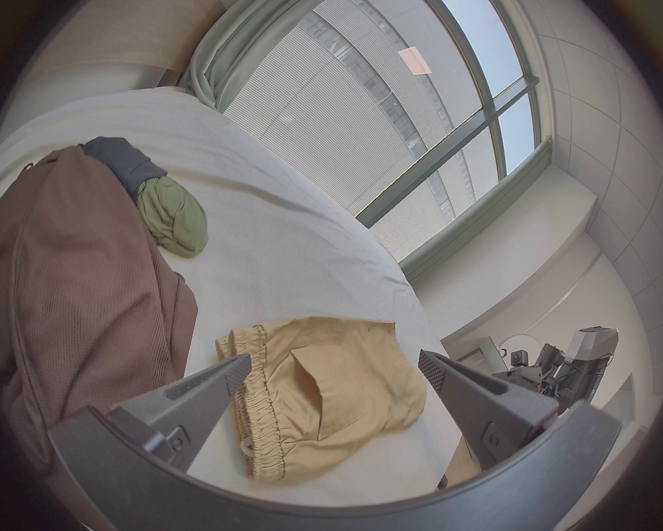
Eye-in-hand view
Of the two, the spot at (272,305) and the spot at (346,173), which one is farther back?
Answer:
The spot at (346,173).
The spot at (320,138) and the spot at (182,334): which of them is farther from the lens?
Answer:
The spot at (320,138).
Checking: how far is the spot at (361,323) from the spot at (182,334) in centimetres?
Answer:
Approximately 33.7 centimetres.
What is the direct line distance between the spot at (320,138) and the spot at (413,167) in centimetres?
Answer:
Approximately 79.6 centimetres.
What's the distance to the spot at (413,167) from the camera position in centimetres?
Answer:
Approximately 128.7 centimetres.
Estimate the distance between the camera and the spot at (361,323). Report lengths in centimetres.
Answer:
Approximately 39.2 centimetres.
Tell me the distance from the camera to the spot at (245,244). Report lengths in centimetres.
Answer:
Approximately 30.5 centimetres.
